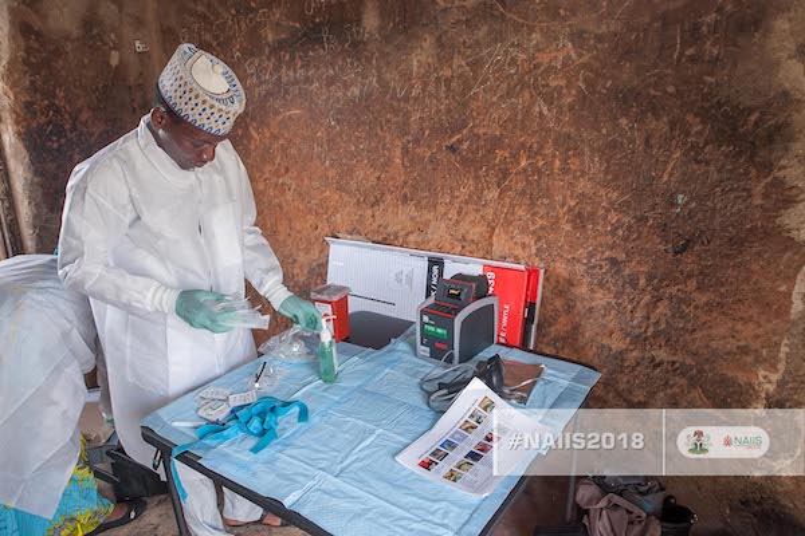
How distant is the plastic packet located at (293, 346) from the point at (448, 154)? (in m) Leave out the unit.
0.81

The plastic packet located at (293, 346) and the red and white cardboard box: which is further from the camera?
red and white cardboard box

Less than 3m between the lens and the white embroidered cap? Yes or no?
Yes.

In this picture, how far from the camera is the black laboratory device? (in m) Leave out the unit.
1.51

